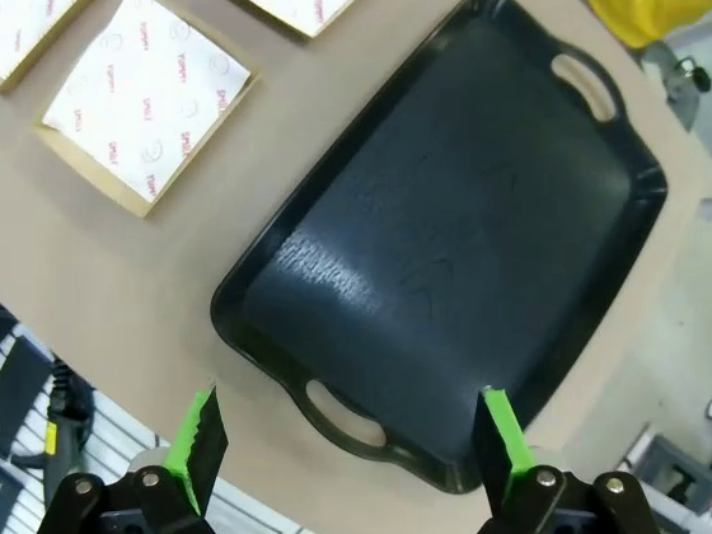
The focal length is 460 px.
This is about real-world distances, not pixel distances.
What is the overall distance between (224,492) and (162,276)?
310 millimetres

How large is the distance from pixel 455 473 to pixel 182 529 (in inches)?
14.41

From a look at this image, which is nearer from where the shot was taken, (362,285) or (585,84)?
(362,285)

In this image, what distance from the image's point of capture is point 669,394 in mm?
1560

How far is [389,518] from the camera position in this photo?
1.288ft

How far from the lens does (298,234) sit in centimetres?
35.5

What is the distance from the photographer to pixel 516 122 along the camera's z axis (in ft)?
1.282

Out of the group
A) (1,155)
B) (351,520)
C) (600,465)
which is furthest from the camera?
(600,465)

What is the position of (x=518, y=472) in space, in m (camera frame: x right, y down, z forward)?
(0.037, 0.046, 0.093)

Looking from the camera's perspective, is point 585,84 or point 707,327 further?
point 707,327

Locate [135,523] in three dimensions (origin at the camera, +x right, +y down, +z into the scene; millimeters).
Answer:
(-48, 56, 82)

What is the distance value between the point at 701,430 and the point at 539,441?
2.003 metres

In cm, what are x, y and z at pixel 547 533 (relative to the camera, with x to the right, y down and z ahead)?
(4.3, 5.9, 8.4)

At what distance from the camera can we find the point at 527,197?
39.6 cm

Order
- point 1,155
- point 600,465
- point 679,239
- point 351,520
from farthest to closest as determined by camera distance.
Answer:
point 600,465, point 679,239, point 351,520, point 1,155

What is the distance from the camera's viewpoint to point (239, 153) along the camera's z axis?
348mm

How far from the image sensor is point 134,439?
468mm

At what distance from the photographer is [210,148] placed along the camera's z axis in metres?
0.343

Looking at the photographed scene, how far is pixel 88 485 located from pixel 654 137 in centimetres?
56.8

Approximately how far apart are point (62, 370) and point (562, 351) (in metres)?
0.533

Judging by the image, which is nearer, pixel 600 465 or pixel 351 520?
pixel 351 520

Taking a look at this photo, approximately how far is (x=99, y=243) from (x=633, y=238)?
1.616ft

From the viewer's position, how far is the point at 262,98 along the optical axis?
1.145 feet
